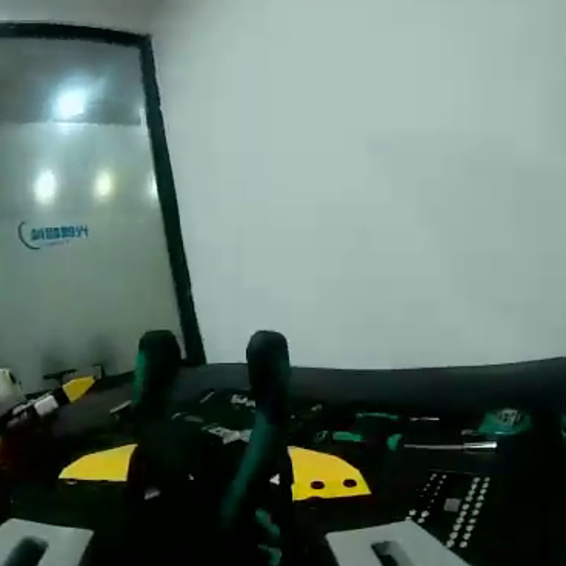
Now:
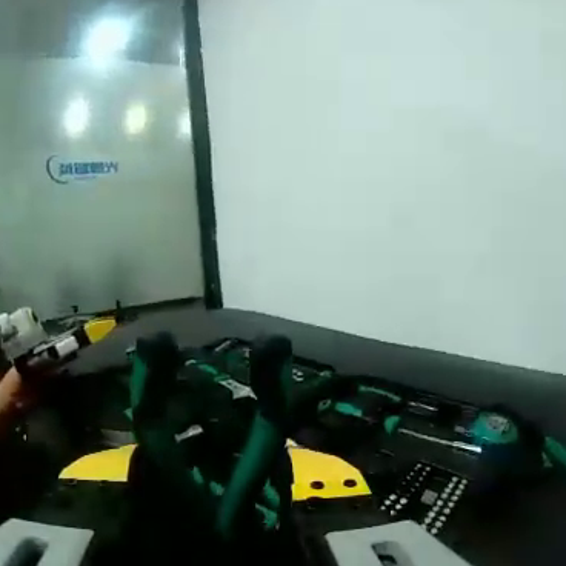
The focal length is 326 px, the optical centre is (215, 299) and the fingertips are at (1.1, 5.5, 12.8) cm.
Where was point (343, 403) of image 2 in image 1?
[340, 432]
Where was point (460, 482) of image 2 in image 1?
[483, 481]
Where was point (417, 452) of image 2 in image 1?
[429, 463]
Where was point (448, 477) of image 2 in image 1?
[468, 480]
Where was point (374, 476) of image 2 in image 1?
[386, 495]
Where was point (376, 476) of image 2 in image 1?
[389, 491]
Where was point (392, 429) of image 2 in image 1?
[397, 446]
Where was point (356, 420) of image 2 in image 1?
[356, 445]
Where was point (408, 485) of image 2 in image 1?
[426, 496]
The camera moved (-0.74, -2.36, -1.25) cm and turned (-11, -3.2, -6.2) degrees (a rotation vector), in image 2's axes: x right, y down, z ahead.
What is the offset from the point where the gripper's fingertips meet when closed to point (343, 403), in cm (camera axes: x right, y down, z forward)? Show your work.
Match in image 1: (340, 432)
Lens distortion: too large to triangulate
Depth ≈ 34.9 cm
Right of the camera ≈ 15.1 cm
Down from the camera ≈ 12.3 cm
Offset = (right, down, depth) - fingertips = (15.1, 12.3, 34.9) - (1.1, 5.5, 12.8) = (14.0, 6.8, 22.1) cm
Would closing now pinch that exact spot? no
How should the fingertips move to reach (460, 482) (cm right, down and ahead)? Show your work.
Match in image 1: (483, 481)
Lens distortion: too large to triangulate
Depth ≈ 17.6 cm
Right of the camera ≈ 19.9 cm
Down from the camera ≈ 14.9 cm
Offset = (right, down, depth) - fingertips = (19.9, 14.9, 17.6) - (1.1, 5.5, 12.8) = (18.8, 9.4, 4.8) cm
Would closing now pinch that exact spot? no
